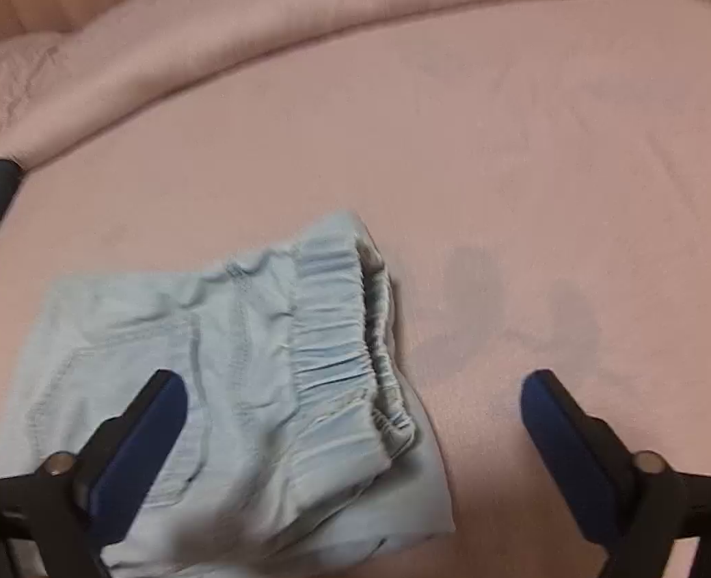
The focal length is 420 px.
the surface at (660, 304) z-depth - 6.7 inches
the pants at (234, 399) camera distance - 7.4 inches
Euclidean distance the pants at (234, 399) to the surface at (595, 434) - 6.1 inches
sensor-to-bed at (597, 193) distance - 8.7 inches
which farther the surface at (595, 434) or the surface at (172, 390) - the surface at (172, 390)
